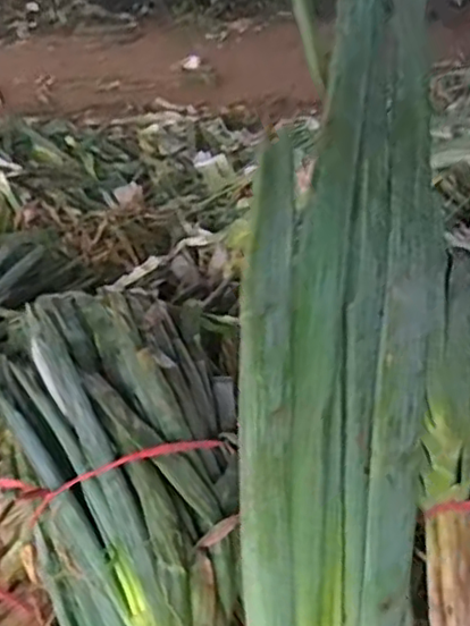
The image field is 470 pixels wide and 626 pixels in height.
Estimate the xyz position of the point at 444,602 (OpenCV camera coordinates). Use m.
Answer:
(0.218, 0.303, 0.670)

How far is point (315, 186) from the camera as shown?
0.307m

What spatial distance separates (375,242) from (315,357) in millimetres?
69

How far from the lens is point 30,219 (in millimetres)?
1856

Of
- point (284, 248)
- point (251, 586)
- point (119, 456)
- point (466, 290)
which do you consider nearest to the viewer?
point (251, 586)

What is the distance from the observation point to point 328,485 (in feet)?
0.937

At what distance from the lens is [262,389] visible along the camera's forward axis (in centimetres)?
26.9

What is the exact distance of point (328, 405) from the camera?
29.2 cm

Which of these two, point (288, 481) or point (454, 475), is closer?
point (288, 481)

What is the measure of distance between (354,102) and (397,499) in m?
0.183

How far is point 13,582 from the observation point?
0.895 metres

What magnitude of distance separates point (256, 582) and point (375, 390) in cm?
9.9

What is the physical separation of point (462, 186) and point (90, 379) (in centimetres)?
102.9

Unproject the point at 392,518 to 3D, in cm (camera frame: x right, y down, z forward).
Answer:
(6.8, 8.9, 28.4)

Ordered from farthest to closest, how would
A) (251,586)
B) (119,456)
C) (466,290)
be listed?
(466,290) → (119,456) → (251,586)

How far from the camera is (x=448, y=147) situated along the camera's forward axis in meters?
1.737

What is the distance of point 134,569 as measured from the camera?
74.5 cm

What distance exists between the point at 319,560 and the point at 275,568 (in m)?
0.022

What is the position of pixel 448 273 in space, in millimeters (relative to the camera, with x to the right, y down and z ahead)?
(302, -54, 957)

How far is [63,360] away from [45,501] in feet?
0.681

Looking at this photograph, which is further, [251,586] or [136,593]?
[136,593]

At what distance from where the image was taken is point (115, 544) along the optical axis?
2.532 ft

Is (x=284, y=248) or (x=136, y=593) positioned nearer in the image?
(x=284, y=248)
